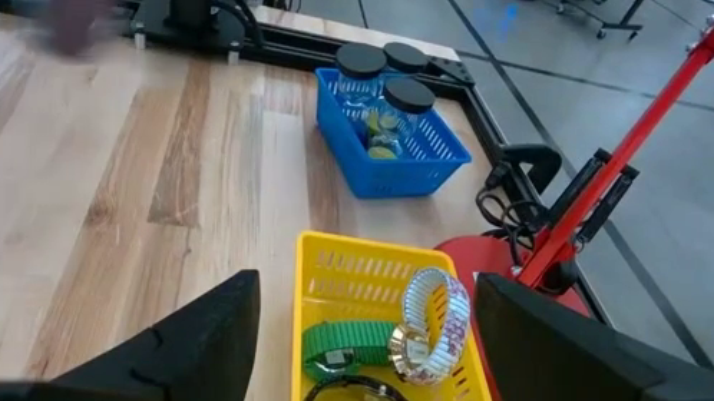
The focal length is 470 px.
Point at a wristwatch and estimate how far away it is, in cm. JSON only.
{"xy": [425, 365], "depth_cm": 28.1}
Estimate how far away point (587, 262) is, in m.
1.860
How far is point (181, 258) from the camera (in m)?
0.346
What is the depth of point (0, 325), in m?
0.277
